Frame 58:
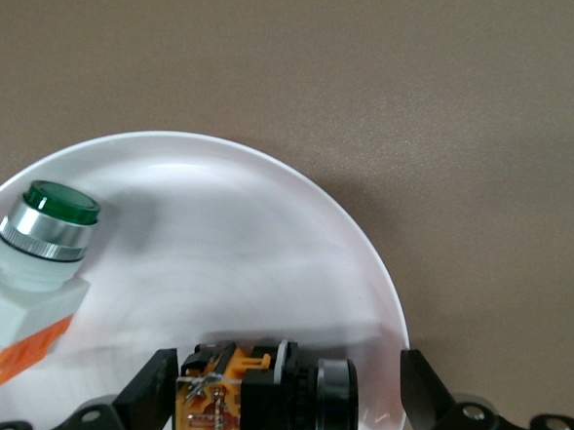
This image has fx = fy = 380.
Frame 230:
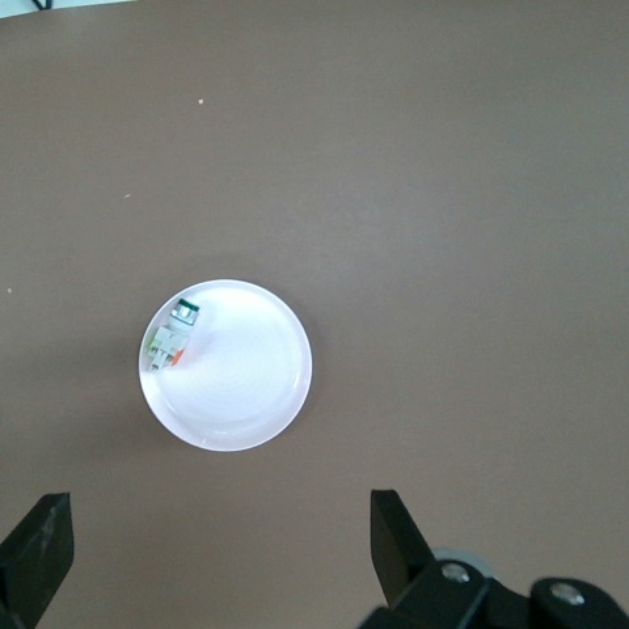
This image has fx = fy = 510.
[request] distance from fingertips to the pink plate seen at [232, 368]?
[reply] 39.2 centimeters
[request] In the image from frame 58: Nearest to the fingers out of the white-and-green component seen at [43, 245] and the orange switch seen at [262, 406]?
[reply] The orange switch
